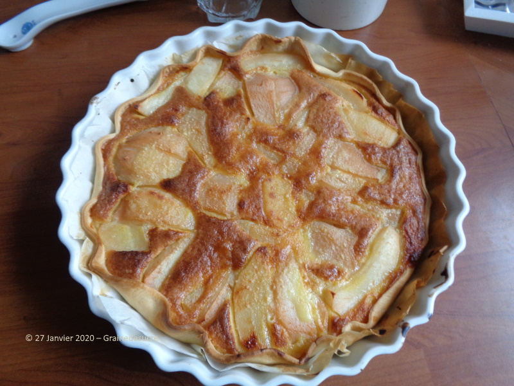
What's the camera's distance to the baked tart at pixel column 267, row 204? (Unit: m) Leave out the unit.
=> 0.377
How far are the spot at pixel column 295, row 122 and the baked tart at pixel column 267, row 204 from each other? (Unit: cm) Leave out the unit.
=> 7.6
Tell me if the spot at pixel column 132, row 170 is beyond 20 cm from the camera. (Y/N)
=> Y
